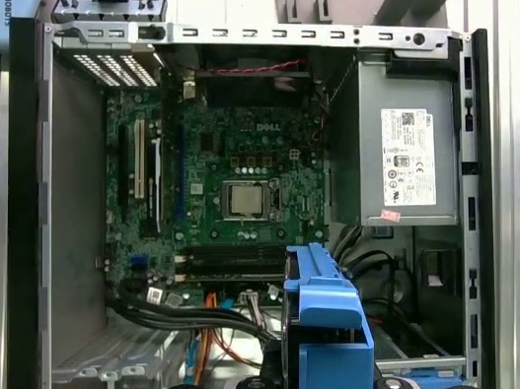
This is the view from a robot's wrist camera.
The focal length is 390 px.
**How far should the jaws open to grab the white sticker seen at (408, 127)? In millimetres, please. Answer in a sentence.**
The breadth of the white sticker seen at (408, 127) is about 41 millimeters.

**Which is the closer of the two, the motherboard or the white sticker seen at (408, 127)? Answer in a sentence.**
Comparing the motherboard and the white sticker seen at (408, 127), the smaller distance from the camera belongs to the white sticker.

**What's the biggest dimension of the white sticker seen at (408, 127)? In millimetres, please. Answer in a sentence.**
The longest measurement of the white sticker seen at (408, 127) is around 77 millimeters.

